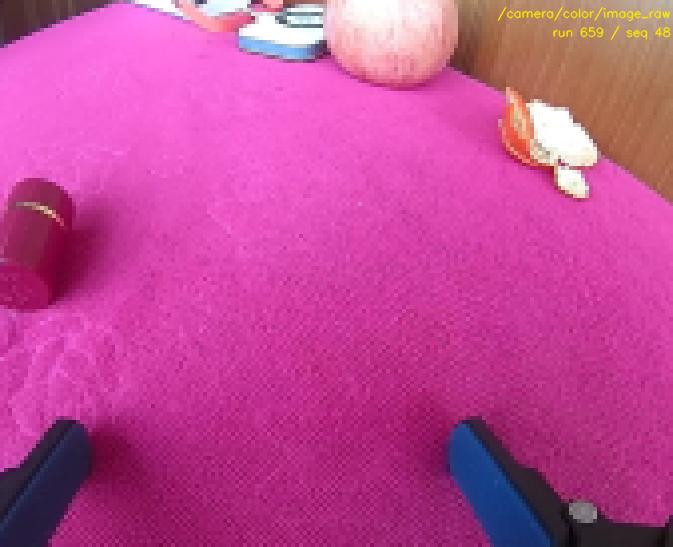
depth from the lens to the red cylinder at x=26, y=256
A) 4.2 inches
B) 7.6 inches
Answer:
A)
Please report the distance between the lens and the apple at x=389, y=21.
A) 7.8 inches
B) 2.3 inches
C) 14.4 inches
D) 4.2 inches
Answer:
A)
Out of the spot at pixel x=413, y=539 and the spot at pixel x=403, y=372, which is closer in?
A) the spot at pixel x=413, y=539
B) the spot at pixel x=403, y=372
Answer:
A)
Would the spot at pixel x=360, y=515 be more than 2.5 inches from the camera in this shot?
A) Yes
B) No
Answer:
A)
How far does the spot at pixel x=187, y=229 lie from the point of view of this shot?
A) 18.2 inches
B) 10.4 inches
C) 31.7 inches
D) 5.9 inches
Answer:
D)
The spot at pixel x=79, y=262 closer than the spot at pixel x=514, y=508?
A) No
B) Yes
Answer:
A)
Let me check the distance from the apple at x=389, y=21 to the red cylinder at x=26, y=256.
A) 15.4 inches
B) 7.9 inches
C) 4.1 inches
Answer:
B)
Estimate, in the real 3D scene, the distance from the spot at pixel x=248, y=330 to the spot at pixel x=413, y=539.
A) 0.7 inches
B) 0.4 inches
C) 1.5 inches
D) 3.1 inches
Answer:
D)
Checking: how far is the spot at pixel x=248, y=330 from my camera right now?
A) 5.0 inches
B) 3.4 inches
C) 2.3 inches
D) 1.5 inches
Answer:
A)
